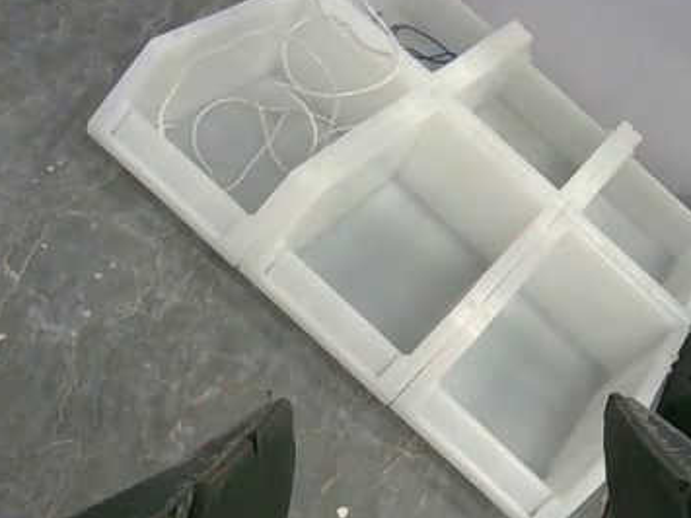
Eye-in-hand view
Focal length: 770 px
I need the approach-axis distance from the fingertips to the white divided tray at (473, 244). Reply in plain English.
Looks like 13.1 in.
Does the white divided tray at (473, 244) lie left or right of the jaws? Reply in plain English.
Hmm, right.
